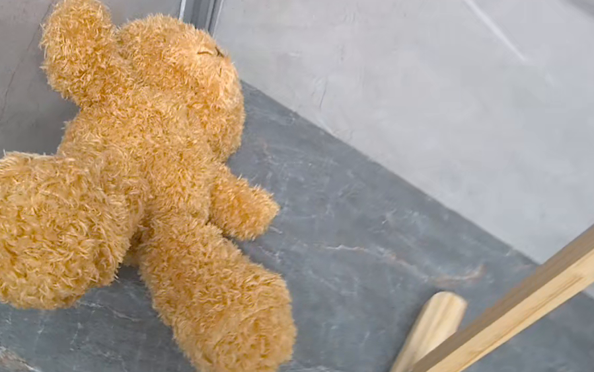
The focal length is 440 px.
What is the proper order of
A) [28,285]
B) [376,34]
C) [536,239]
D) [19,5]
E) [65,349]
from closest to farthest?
[28,285], [65,349], [19,5], [376,34], [536,239]

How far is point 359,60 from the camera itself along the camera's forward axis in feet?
1.66

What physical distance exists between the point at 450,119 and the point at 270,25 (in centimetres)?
21.9

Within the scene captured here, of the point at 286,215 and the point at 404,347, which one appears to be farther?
the point at 286,215

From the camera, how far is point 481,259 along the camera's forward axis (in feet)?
1.61

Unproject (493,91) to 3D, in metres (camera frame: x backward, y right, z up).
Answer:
(-0.475, 0.191, 0.085)

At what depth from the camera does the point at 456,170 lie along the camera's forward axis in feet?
1.73

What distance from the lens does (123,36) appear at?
367 mm

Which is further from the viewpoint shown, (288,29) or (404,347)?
(288,29)

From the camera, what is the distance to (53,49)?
0.28 meters

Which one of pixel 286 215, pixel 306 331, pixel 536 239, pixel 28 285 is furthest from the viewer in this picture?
pixel 536 239

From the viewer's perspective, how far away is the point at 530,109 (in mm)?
472

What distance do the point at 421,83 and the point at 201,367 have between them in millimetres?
365

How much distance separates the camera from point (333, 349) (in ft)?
1.15

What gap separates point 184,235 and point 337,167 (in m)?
0.26

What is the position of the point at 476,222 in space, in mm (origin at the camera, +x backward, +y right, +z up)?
(-546, 207, -43)

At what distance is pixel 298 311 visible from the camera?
14.19 inches

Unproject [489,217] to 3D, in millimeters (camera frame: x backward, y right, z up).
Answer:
(-535, 216, -36)

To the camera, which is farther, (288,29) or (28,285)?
(288,29)

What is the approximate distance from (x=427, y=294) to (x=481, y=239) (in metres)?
0.12

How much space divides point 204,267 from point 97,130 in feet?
0.38

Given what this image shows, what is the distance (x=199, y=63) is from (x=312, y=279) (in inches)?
7.57

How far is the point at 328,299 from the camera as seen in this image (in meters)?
0.38
